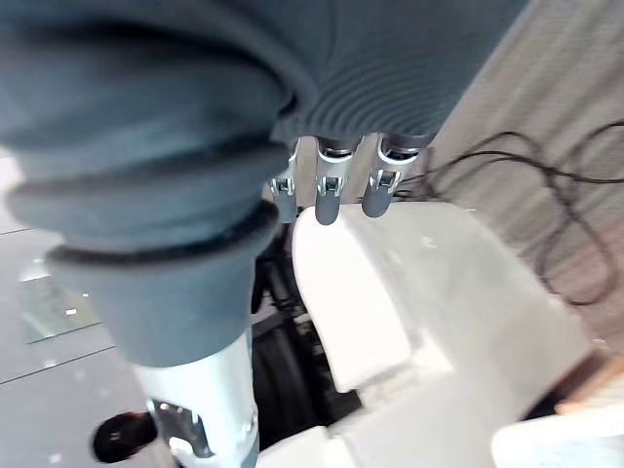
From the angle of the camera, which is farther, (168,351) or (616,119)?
(616,119)

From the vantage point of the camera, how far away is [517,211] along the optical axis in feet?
2.239

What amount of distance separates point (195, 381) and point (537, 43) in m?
0.798

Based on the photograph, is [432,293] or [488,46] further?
[432,293]

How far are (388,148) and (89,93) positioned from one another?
11.2 cm

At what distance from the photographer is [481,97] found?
0.680m

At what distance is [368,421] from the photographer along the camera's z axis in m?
0.372

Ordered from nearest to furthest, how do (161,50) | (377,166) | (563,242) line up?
1. (161,50)
2. (377,166)
3. (563,242)

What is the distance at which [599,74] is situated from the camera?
0.490m

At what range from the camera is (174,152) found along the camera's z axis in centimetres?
4.2

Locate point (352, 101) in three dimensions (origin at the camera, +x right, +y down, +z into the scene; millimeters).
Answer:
(11, -34, 69)

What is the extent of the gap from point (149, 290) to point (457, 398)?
0.464m

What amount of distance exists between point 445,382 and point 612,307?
1.493 ft

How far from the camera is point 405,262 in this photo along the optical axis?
51.4 cm

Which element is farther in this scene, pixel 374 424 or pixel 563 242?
pixel 563 242

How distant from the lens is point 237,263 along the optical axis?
5.9 centimetres

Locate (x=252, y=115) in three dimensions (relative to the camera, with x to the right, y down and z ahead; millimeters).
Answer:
(-9, -22, 49)

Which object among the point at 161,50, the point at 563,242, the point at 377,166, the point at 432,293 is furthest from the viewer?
the point at 563,242

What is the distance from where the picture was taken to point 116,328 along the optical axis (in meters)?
0.057

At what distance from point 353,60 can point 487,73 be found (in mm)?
798

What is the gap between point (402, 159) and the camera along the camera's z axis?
0.424 ft

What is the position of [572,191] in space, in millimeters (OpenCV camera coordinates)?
(533, -108, 578)

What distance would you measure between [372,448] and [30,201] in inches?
16.36
